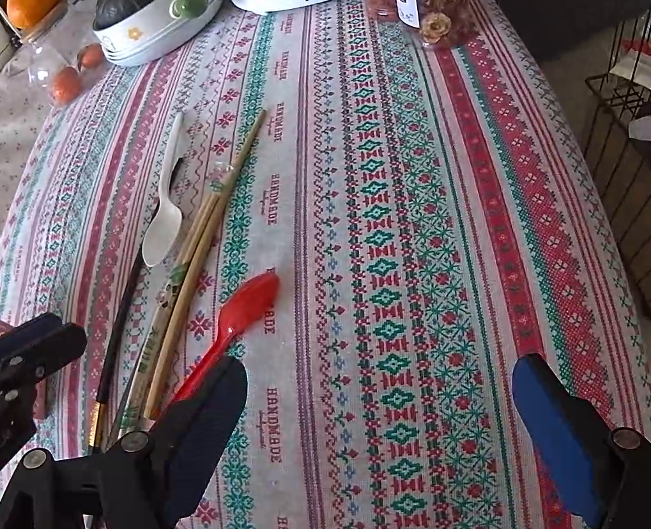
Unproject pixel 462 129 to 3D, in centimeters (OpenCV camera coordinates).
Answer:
(8.7, -8.8, 23.4)

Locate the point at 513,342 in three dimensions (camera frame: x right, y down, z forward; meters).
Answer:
(0.090, 0.038, 0.172)

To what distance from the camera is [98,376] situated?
0.794 feet

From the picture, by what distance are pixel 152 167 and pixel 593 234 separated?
0.330 metres

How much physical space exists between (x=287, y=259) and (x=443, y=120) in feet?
0.449

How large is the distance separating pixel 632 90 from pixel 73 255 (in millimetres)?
566

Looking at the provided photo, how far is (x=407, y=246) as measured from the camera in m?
0.213

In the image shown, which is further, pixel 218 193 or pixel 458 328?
pixel 218 193

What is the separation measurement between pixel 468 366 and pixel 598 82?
0.384 metres

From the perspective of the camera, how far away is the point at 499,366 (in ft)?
0.560

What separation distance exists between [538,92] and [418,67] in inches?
3.69

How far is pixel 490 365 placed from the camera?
6.79 inches

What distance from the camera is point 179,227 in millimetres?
259

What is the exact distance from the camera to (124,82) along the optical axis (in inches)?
15.38

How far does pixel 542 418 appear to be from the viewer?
84mm

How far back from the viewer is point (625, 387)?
0.467ft

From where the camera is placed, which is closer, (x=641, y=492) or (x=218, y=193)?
(x=641, y=492)

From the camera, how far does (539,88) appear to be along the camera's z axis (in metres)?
0.232

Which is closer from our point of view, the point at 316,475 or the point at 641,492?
the point at 641,492

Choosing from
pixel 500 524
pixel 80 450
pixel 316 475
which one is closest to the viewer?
pixel 500 524

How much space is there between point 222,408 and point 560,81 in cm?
74.8

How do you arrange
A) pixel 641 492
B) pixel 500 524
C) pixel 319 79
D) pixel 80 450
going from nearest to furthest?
pixel 641 492 < pixel 500 524 < pixel 80 450 < pixel 319 79

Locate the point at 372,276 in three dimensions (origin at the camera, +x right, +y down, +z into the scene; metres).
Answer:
(0.026, 0.006, 0.213)
